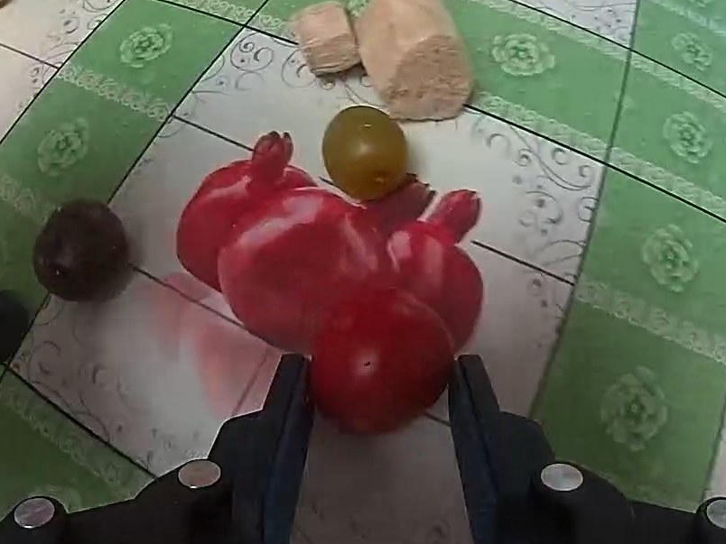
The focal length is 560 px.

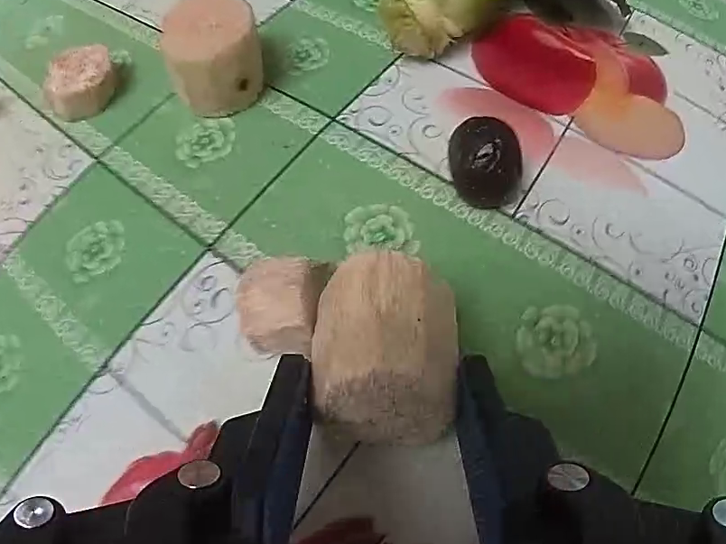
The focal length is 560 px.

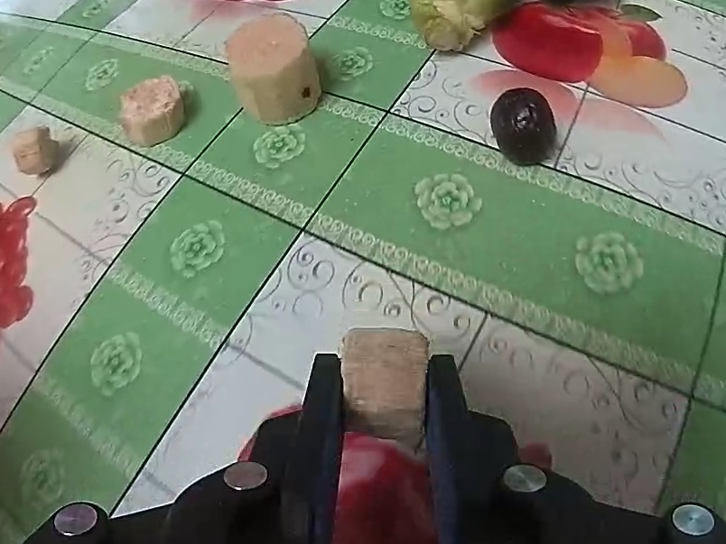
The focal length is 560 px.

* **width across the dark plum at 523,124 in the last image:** 0.022m.
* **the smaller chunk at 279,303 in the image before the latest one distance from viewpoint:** 0.126m.
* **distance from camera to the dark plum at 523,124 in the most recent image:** 0.179m.
